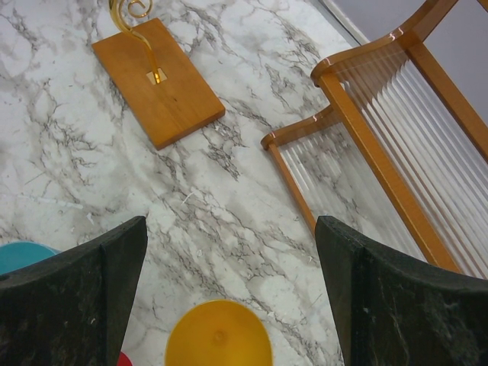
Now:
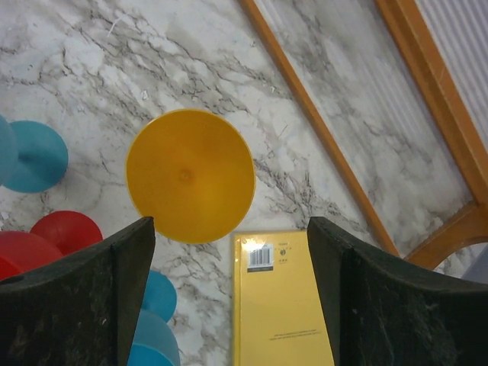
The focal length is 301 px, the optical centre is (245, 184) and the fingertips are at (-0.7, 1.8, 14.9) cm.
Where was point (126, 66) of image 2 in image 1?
[190, 229]
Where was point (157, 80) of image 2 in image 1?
[212, 242]
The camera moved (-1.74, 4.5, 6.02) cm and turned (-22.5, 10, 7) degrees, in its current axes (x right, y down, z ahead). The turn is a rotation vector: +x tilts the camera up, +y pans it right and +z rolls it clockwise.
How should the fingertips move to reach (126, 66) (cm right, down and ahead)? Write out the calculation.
In image 1: (190, 229)
Lens distortion: small
Without the rotation = (190, 229) rotated by (22.5, -10, -7) degrees = (130, 119)
Parallax in y = 119 - 66 = 53 px
Pixels from centre = 119 - 184 = -65 px
Depth = (focal length * move down - pixels from centre * move ahead) / parallax = (301 * 4.5 - (-65) * 6.02) / 53 = (1354.5 - (-391.3)) / 53 = 1745.8 / 53 = 32.9 cm
Right of the camera = (x - centre x) * depth / focal length = (126 - 245) * 32.9 / 301 = -13.0 cm
Down from the camera = (y - centre y) * depth / focal length = (66 - 184) * 32.9 / 301 = -12.9 cm
From the fingertips = (right, down, depth) - fingertips = (-13.0, -12.9, 32.9) - (-0.7, 1.8, 14.9) = (-12.3, -14.7, 18.0) cm
Between the fingers? no
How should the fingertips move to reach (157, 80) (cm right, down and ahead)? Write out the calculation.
In image 1: (212, 242)
Lens distortion: small
Without the rotation = (212, 242) rotated by (22.5, -10, -7) degrees = (157, 129)
Parallax in y = 129 - 80 = 49 px
Pixels from centre = 129 - 184 = -55 px
Depth = (focal length * move down - pixels from centre * move ahead) / parallax = (301 * 4.5 - (-55) * 6.02) / 49 = (1354.5 - (-331.1)) / 49 = 1685.6 / 49 = 34.4 cm
Right of the camera = (x - centre x) * depth / focal length = (157 - 245) * 34.4 / 301 = -10.1 cm
Down from the camera = (y - centre y) * depth / focal length = (80 - 184) * 34.4 / 301 = -11.9 cm
From the fingertips = (right, down, depth) - fingertips = (-10.1, -11.9, 34.4) - (-0.7, 1.8, 14.9) = (-9.4, -13.7, 19.5) cm
Between the fingers? no
